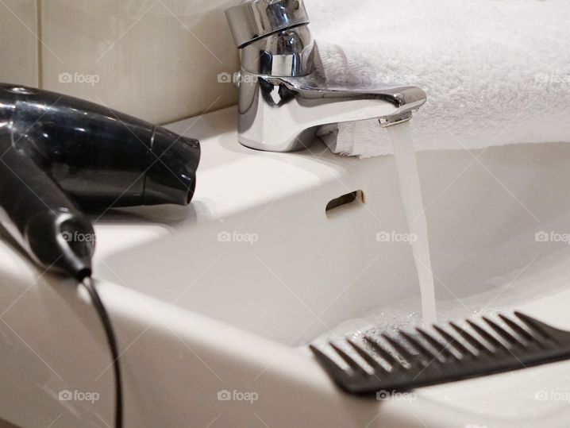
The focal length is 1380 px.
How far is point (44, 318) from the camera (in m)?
0.75
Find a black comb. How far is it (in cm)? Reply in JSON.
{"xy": [500, 349], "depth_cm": 74.5}
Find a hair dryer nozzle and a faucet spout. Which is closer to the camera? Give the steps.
Hair dryer nozzle: at (171, 168), depth ≈ 84.8 cm
Faucet spout: at (313, 109), depth ≈ 97.0 cm
Depths: 84.8 < 97.0
Closer: hair dryer nozzle
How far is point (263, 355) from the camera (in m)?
0.69
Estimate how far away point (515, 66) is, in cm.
103.1
